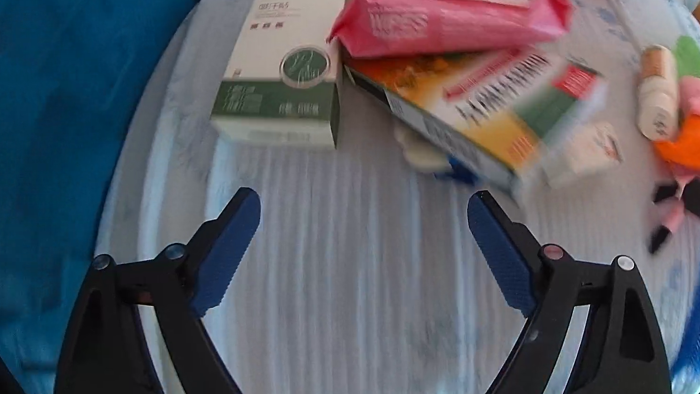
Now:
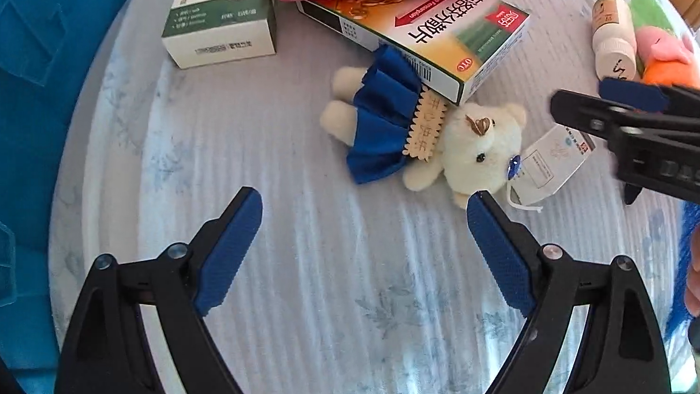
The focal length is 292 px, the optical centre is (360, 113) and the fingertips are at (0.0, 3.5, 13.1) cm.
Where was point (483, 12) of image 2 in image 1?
[548, 76]
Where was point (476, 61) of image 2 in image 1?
[538, 145]
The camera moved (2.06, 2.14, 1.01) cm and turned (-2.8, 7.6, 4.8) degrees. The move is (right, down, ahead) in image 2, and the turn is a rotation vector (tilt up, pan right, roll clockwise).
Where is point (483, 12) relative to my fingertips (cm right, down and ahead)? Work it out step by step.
Same point in image 1: (548, 76)
Lens distortion: large, but it mostly cancels out here
Corrected for the turn = (548, 76) rotated by (2.8, -7.6, -4.8) degrees = (495, 51)
Parallax in y = 51 - 12 = 39 px
Pixels from centre = 51 - 113 = -62 px
Depth = (focal length * move down - pixels from centre * move ahead) / parallax = (292 * 2.14 - (-62) * 1.01) / 39 = (624.88 - (-62.62)) / 39 = 687.5 / 39 = 17.6 cm
Right of the camera ~ 8.3 cm
Down from the camera ~ -6.8 cm
Offset = (right, down, depth) - fingertips = (8.3, -6.8, 17.6) - (0.0, 3.5, 13.1) = (8.3, -10.3, 4.5) cm
Between the fingers? no
